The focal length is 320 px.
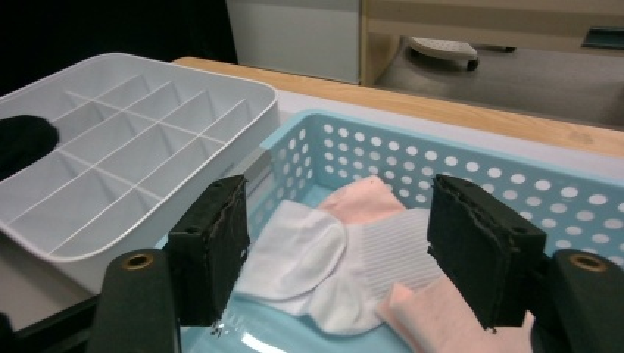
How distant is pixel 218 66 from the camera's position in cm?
61.3

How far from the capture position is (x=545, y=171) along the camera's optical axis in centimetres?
20.8

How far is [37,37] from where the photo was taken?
3.489ft

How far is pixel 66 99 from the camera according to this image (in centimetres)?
41.7

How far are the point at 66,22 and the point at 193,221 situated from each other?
144.9cm

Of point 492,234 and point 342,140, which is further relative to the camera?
point 342,140

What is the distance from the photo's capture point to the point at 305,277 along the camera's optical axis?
0.239 metres

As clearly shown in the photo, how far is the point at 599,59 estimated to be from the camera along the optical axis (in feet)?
5.452

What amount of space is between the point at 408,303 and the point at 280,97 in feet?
1.125

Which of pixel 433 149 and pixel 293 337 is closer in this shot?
pixel 293 337

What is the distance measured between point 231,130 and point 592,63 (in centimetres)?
207.5

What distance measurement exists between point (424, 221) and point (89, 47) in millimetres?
1434

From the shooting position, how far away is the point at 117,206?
258mm

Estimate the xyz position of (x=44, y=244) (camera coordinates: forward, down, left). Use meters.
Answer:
(0.273, 0.058, 0.229)

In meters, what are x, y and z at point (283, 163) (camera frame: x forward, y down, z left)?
(0.267, -0.011, 0.023)

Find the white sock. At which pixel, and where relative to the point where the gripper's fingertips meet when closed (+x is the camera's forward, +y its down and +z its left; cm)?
(309, 258), offset (13.4, 5.4, 0.9)

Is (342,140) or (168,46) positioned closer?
(342,140)

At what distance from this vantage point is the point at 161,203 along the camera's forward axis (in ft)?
0.722

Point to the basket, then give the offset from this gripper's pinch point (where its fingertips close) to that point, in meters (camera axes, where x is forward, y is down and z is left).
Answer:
(498, 183), offset (0.117, -0.004, -0.127)
